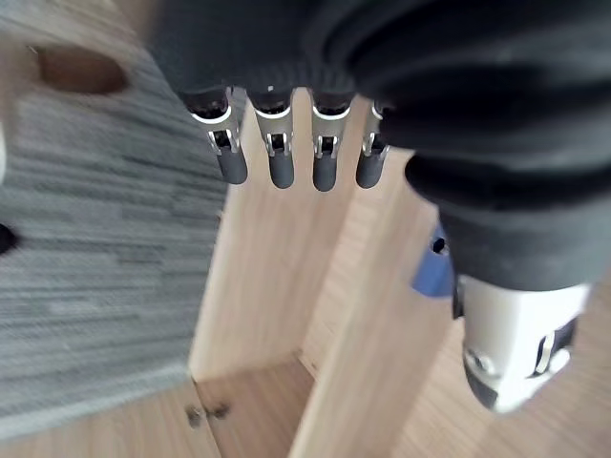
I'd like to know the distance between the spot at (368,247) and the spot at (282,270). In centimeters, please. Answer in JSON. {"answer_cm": 45.9}
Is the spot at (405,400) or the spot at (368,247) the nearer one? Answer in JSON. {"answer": "spot at (368,247)"}
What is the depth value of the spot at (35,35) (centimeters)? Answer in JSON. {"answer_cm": 43.6}
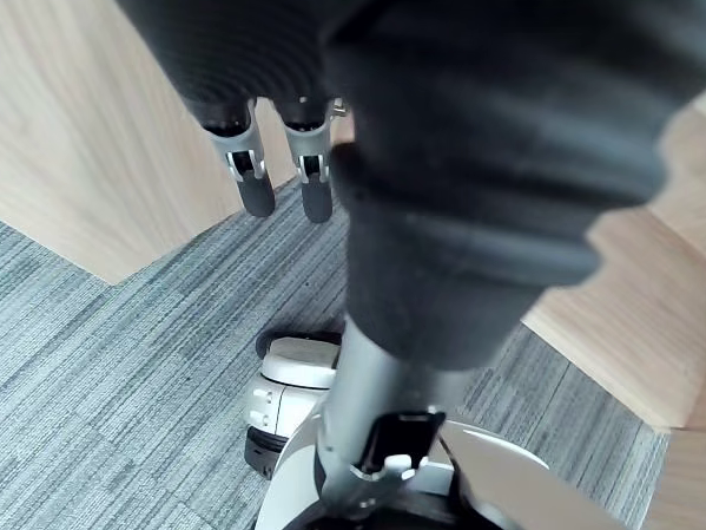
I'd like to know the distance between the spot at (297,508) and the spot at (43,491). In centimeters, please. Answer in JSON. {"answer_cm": 63.6}
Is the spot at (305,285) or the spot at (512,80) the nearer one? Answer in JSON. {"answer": "spot at (512,80)"}
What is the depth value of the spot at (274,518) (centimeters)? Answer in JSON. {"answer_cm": 11.0}
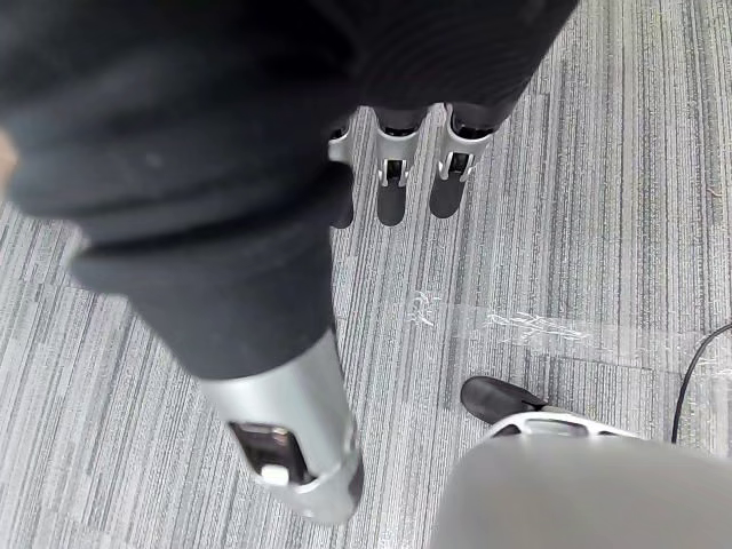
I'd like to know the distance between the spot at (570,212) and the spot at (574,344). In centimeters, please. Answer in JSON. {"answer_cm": 21.3}
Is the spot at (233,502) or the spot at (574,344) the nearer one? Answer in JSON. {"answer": "spot at (574,344)"}
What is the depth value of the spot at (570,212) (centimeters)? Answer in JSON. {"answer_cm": 56.3}
